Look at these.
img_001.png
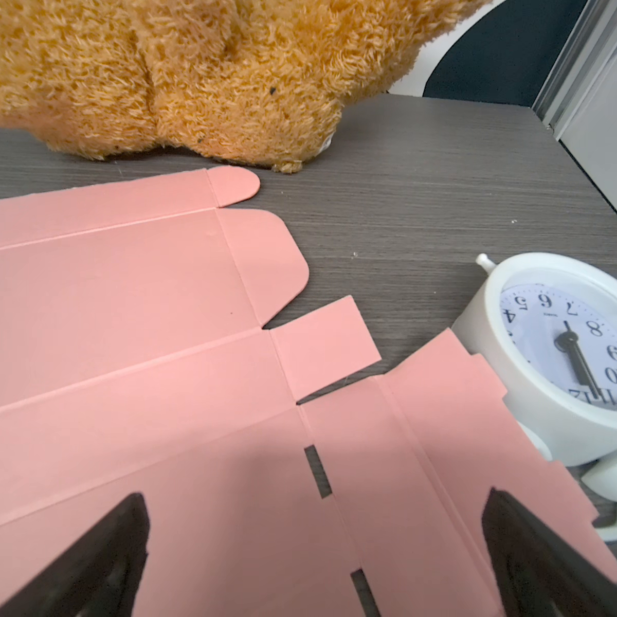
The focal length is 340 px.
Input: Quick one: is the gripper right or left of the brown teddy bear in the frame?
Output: right
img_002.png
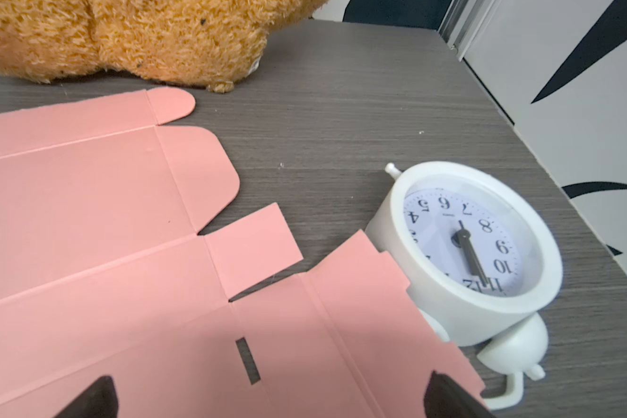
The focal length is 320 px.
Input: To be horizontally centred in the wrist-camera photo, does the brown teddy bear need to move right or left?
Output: right
